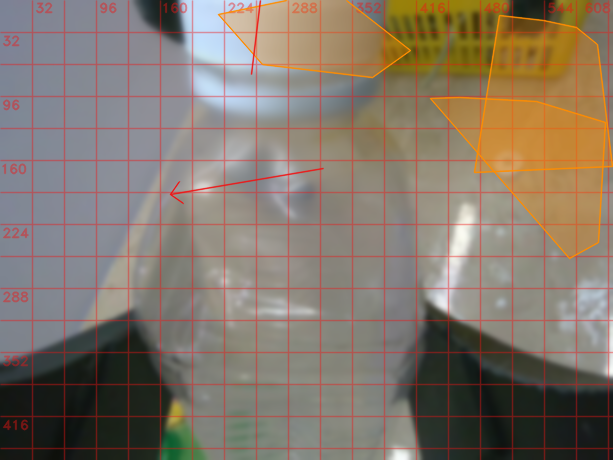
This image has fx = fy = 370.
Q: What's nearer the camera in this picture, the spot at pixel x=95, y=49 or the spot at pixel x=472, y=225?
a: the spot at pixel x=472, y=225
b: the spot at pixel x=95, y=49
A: a
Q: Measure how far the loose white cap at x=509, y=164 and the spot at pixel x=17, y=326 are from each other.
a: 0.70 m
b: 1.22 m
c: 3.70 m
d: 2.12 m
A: a
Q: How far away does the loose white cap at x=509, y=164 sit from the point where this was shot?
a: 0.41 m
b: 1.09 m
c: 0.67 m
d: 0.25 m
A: a
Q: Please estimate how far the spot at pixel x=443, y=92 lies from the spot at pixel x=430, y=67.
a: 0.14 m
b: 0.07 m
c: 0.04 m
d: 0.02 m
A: c
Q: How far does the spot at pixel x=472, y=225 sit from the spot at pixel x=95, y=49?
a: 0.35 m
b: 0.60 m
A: b
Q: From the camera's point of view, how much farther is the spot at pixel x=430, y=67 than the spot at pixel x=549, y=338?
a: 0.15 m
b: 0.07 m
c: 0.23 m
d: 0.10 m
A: a
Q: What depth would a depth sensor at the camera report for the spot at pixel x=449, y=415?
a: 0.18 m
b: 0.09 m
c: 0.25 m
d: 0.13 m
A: b
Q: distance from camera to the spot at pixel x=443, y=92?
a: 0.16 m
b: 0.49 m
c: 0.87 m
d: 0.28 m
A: b
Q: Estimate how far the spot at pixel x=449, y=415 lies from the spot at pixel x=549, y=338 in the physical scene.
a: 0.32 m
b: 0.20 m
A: a
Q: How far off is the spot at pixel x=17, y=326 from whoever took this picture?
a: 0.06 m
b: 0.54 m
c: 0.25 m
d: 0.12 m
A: b
